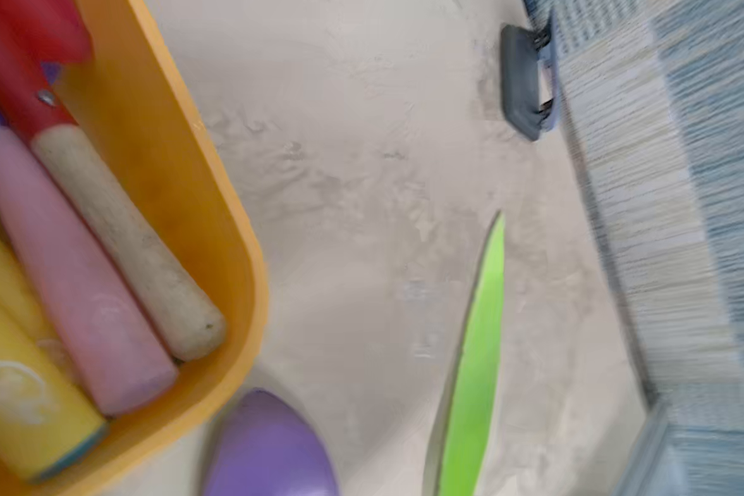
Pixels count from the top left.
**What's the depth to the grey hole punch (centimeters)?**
43.9 cm

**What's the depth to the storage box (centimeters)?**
17.8 cm

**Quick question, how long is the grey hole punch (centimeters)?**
11.2 cm

